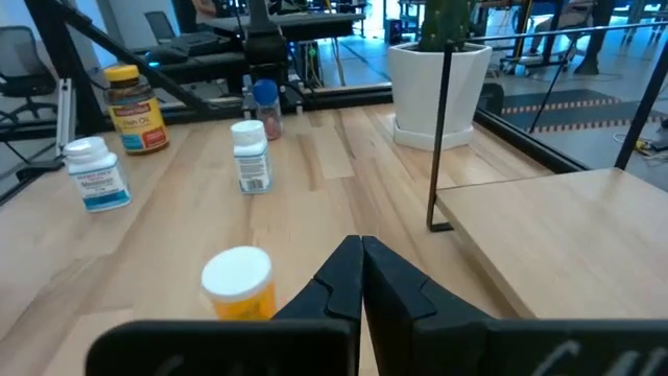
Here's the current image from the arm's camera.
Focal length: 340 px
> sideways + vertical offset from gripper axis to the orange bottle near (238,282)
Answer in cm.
Left 6.8 cm; down 7.0 cm.
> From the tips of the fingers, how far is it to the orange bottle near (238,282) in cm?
12.5 cm.
